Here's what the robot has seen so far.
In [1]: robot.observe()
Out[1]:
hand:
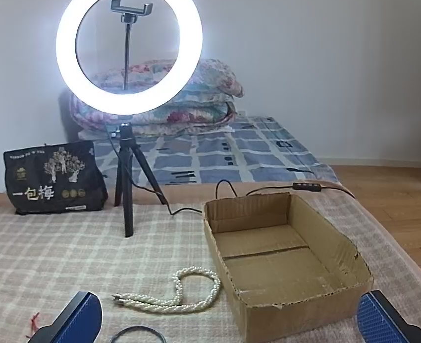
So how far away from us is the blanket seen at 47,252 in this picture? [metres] 0.467 m.
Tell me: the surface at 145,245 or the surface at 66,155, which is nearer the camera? The surface at 145,245.
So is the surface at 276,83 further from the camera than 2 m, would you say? No.
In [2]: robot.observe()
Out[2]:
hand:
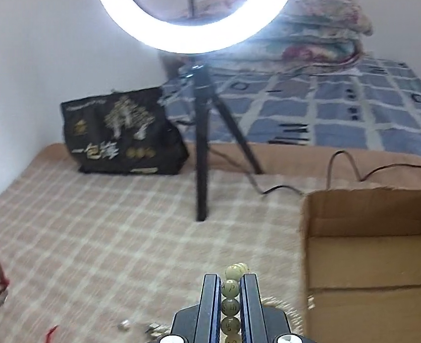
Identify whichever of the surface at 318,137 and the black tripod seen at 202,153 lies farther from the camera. The surface at 318,137.
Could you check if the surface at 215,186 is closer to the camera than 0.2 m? No.
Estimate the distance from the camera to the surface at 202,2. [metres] 1.012 m.
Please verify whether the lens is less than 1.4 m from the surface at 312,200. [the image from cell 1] Yes.
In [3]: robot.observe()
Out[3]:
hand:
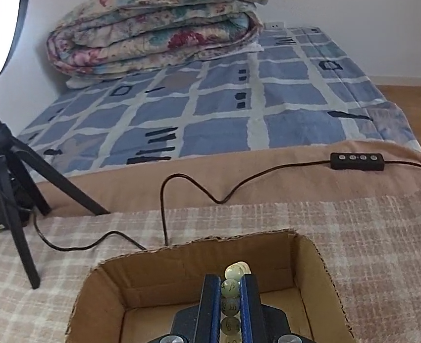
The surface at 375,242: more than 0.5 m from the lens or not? No.
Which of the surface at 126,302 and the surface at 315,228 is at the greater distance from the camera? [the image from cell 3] The surface at 315,228.
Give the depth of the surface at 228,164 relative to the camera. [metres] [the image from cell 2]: 0.510 m.
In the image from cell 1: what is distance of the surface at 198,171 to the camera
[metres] 0.863 m.
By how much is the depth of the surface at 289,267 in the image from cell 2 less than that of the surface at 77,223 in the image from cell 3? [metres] 0.055 m.
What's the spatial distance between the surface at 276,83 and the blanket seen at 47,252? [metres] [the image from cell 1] 1.544 m.
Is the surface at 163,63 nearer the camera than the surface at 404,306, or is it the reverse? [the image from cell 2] The surface at 404,306.
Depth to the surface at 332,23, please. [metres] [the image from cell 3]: 1.202 m.
